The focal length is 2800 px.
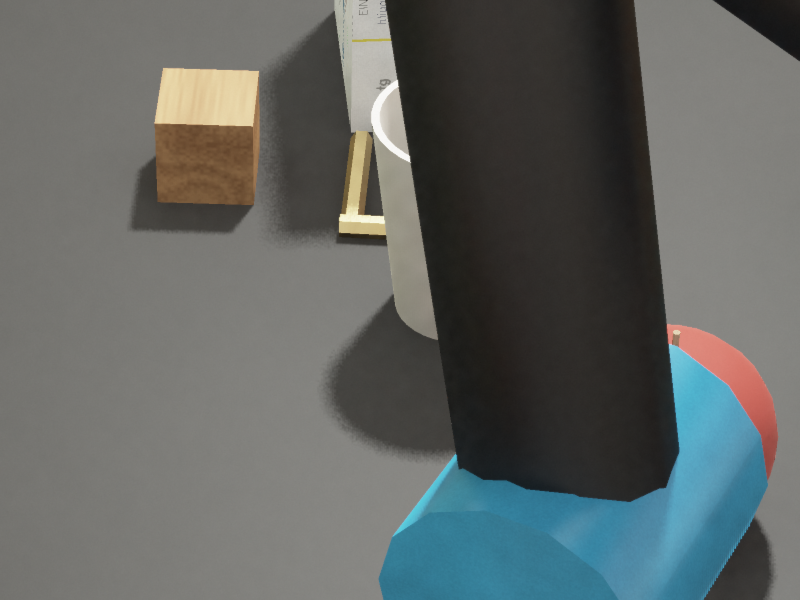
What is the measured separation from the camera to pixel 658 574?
769mm

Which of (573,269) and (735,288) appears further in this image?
(735,288)

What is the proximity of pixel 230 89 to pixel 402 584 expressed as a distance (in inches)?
15.42

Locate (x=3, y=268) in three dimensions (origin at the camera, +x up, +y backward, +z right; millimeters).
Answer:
(12, -1108, -157)

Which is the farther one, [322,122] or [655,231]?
[322,122]

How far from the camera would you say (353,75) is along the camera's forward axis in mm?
1166

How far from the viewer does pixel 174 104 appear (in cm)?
113.0

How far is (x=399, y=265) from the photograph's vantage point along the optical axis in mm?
1067

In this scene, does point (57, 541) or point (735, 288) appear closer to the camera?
point (57, 541)

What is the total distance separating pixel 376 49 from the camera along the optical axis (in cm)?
115.9

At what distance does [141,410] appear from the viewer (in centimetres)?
104.4

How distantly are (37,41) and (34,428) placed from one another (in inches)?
10.17

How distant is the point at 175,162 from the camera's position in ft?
3.71

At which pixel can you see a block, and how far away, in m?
[207,136], 1.123 m

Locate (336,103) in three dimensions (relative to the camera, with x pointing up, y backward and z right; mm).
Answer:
(84, -1203, -27)

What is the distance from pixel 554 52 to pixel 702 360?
0.29 meters

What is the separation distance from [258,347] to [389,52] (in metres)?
0.16

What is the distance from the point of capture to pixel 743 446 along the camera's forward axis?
81.1 centimetres
